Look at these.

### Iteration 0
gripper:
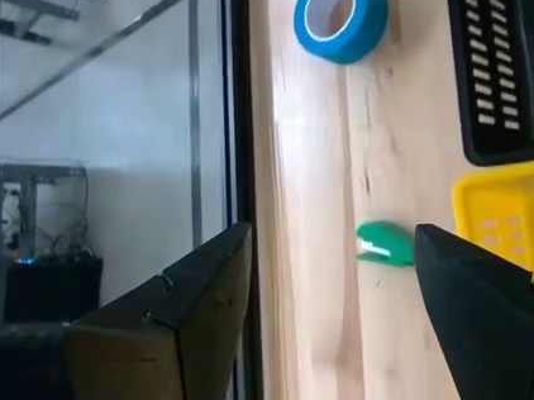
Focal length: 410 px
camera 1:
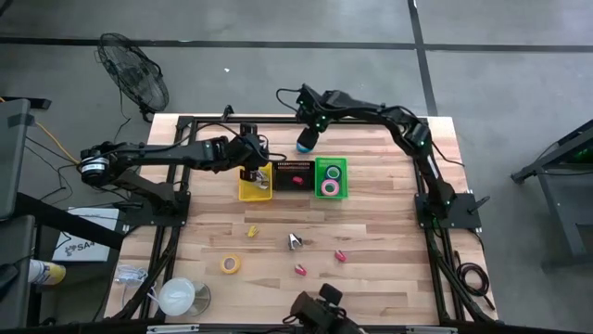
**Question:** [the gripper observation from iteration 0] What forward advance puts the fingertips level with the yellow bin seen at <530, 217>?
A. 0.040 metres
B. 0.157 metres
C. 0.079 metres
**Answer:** C.


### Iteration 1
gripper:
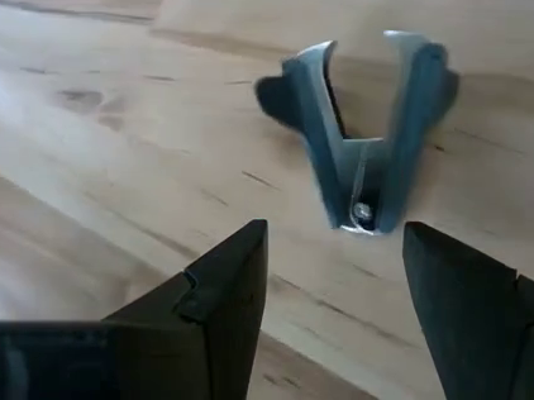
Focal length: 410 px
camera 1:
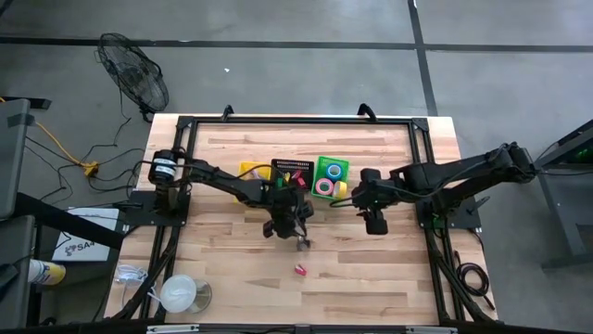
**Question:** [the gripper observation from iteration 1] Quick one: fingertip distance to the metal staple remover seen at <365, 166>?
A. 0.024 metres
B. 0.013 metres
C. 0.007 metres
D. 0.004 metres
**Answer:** A.

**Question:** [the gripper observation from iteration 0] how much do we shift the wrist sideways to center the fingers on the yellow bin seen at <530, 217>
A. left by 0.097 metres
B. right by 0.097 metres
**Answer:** B.

